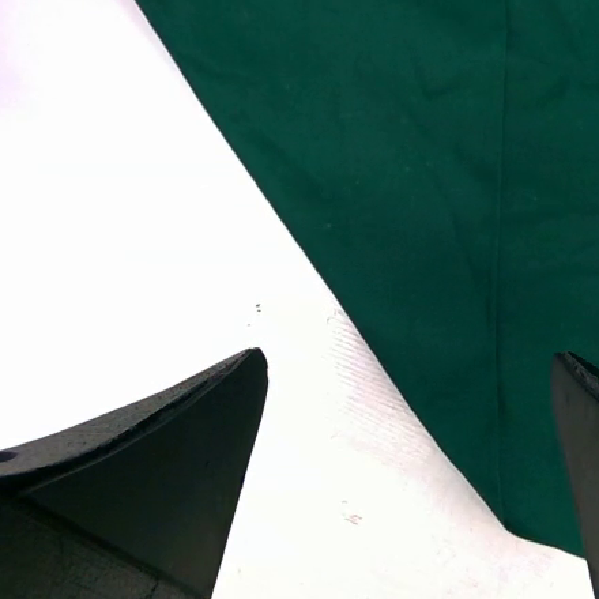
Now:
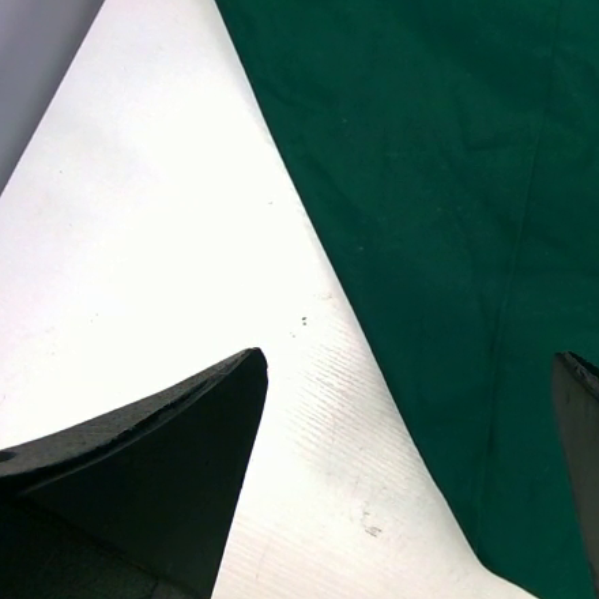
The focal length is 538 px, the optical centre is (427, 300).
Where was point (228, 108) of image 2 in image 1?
[157, 93]
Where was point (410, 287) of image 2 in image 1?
[389, 259]
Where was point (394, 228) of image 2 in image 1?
[360, 197]
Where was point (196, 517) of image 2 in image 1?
on the gripper
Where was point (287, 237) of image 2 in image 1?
[248, 225]
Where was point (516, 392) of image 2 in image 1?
[520, 354]
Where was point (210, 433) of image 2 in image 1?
on the gripper
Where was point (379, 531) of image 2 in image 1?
[397, 514]
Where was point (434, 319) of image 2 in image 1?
[420, 289]
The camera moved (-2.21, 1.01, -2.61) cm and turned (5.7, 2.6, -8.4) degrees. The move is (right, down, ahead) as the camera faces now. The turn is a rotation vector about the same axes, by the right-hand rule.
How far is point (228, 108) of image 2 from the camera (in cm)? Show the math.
In image 1: (157, 93)
Lens distortion: small
Corrected for the turn = (157, 93) rotated by (-5.7, -2.6, 8.4) degrees = (165, 110)
Parallax in x = 165 - 228 = -63 px
Pixels from centre = 165 - 427 = -262 px
Depth = (focal length · move right - pixels from centre · move ahead) / parallax = (538 · (-2.21) - (-262) · (-2.61)) / (-63) = (-1188.98 - 683.82) / (-63) = -1872.8 / (-63) = 29.7 cm
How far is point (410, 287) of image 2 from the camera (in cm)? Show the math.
In image 1: (389, 259)
Lens distortion: small
Corrected for the turn = (389, 259) rotated by (-5.7, -2.6, 8.4) degrees = (367, 305)
Parallax in x = 367 - 410 = -43 px
Pixels from centre = 367 - 427 = -60 px
Depth = (focal length · move right - pixels from centre · move ahead) / parallax = (538 · (-2.21) - (-60) · (-2.61)) / (-43) = (-1188.98 - 156.6) / (-43) = -1345.58 / (-43) = 31.3 cm
